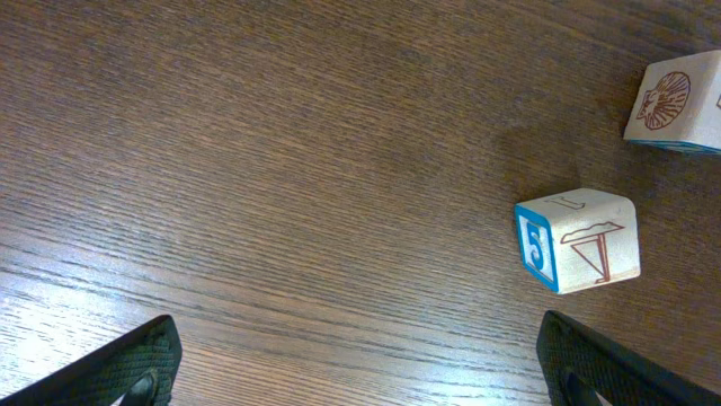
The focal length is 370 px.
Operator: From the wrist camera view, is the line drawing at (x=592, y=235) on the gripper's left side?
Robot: no
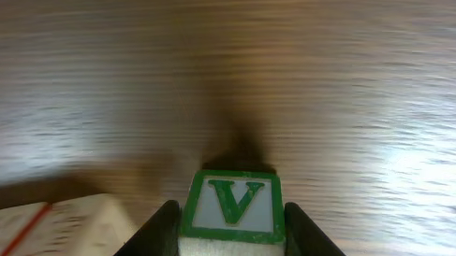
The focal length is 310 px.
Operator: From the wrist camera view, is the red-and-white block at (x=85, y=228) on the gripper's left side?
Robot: yes
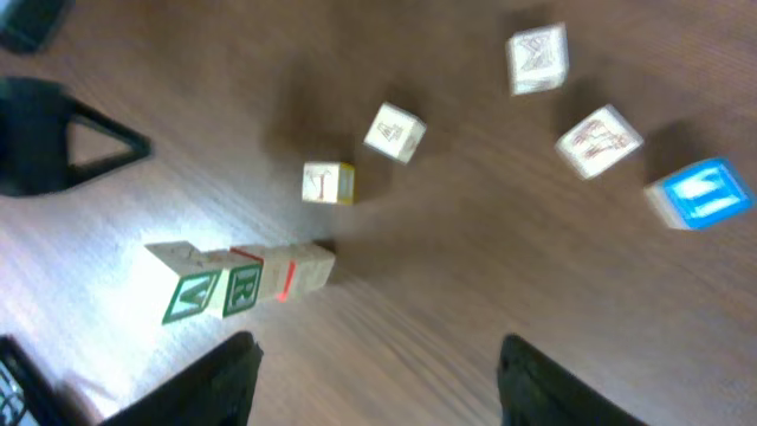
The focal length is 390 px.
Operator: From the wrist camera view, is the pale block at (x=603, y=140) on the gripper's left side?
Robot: no
